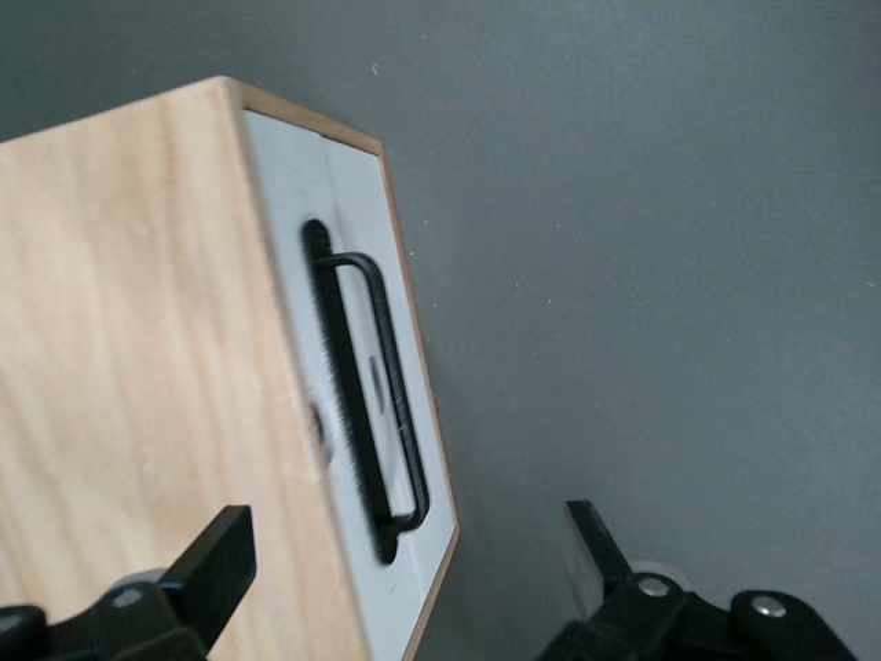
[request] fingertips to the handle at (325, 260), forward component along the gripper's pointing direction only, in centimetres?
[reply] 13.1
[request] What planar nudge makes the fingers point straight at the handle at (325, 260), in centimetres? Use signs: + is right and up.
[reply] (-5.4, 9.2)
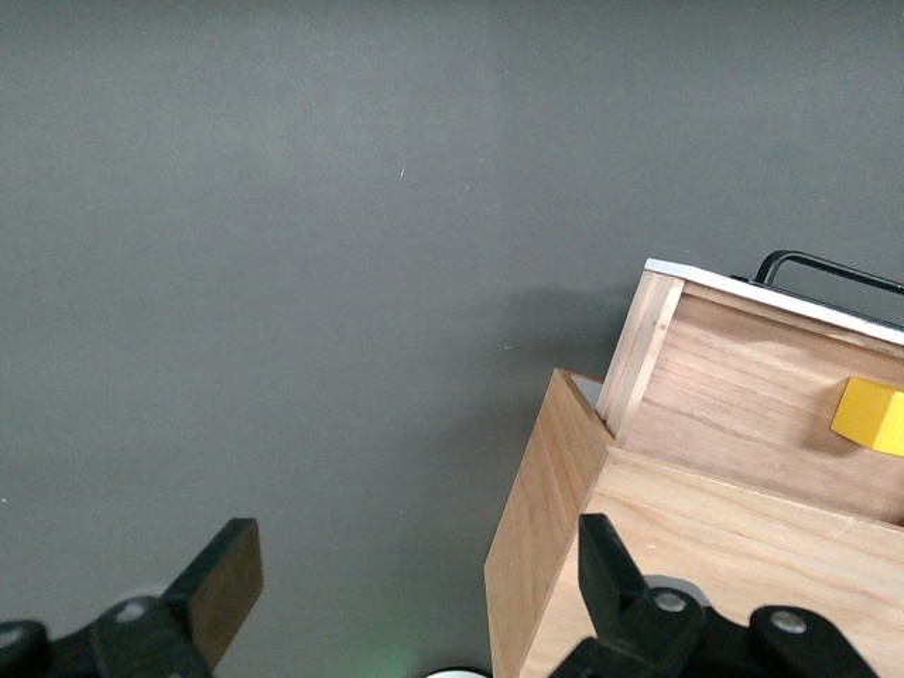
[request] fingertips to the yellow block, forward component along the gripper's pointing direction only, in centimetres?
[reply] 25.5
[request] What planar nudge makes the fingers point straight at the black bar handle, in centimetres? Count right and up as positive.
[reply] (24.2, 10.0)
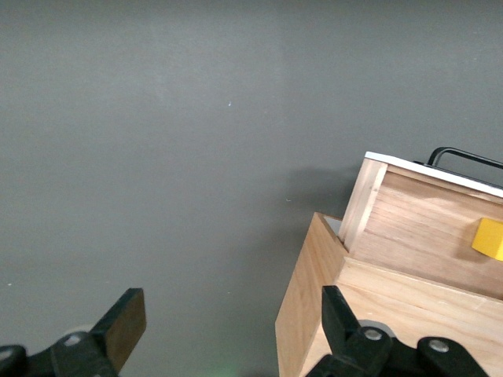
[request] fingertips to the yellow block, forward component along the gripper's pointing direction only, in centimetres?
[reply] 25.3
